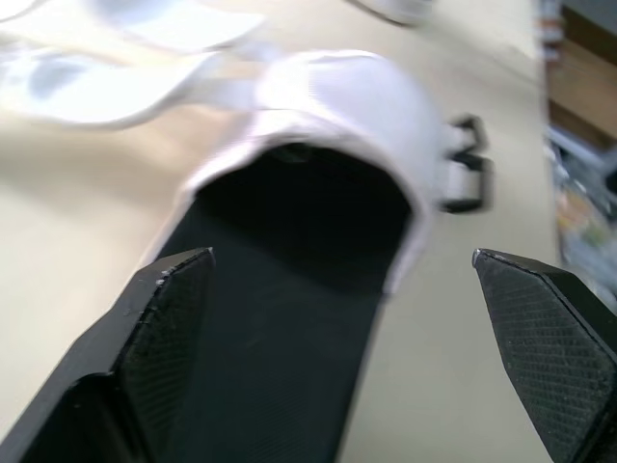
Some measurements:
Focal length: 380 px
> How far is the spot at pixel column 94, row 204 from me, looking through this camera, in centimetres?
About 14.2 centimetres
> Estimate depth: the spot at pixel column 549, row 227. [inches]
About 8.5 inches
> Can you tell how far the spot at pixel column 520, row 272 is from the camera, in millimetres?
About 82 millimetres
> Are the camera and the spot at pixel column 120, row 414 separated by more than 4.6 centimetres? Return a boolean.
True
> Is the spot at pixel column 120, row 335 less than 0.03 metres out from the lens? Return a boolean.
False
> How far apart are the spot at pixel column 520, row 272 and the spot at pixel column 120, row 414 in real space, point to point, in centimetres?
About 8.2 centimetres
